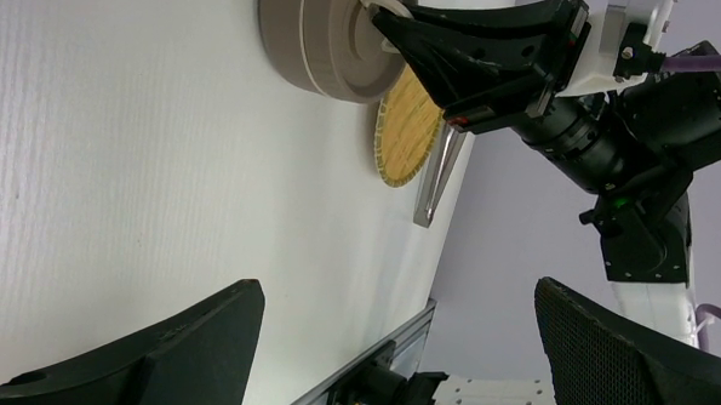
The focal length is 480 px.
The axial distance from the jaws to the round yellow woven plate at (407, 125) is 15.0 inches.
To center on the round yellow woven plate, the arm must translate right.
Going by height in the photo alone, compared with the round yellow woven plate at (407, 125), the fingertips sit lower.
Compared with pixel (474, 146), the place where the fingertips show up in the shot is lower.
